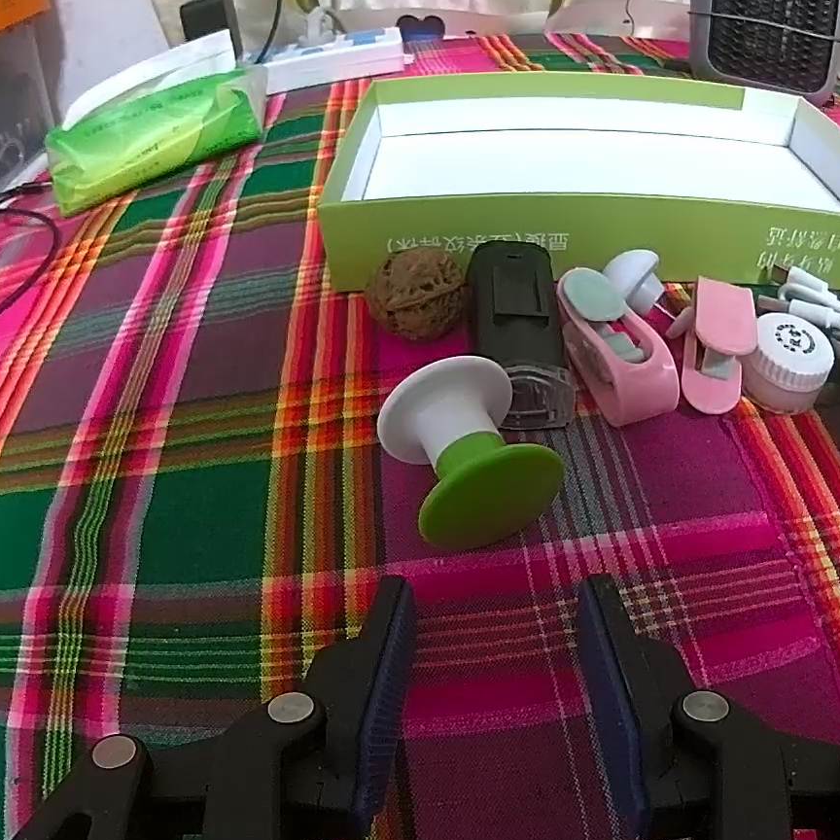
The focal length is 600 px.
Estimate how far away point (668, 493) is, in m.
0.148
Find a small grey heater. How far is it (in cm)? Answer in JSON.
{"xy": [767, 1], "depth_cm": 30.7}
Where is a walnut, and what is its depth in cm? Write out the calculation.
Location: (416, 296)
Edge pixels: (389, 331), (450, 255)
Size in the image = sqrt((450 - 389)^2 + (331 - 255)^2) = 97 px
Actual size: about 2.9 cm
Depth = focal length * actual size / size in the image = 600 * 2.9 / 97 = 17.9 cm
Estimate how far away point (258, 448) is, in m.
0.159
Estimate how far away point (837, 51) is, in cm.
32.0
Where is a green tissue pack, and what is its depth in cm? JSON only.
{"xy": [146, 137], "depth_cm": 27.0}
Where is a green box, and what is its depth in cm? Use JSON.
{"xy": [729, 182], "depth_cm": 25.9}
